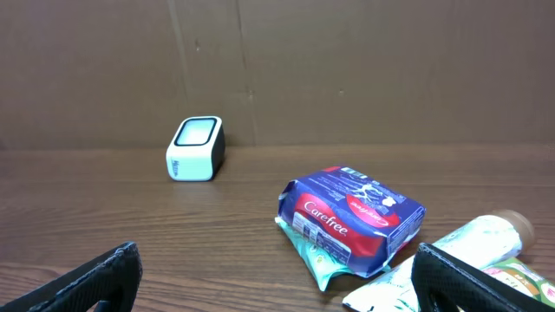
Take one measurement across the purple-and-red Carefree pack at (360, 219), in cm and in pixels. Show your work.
Actual size ≈ 12.2 cm
Edges: (302, 177), (400, 247)
Apparent size = √((400 - 302)² + (247 - 177)²) = 120 px
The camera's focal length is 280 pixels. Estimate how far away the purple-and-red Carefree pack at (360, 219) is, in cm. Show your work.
Distance = focal length × actual size / apparent size = 280 × 12.2 / 120 = 28.5 cm
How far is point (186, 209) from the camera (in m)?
0.451
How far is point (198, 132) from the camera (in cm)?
55.3
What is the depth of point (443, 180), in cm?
45.4
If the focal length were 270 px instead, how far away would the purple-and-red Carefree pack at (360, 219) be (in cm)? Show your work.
Distance = focal length × actual size / apparent size = 270 × 12.2 / 120 = 27.4 cm
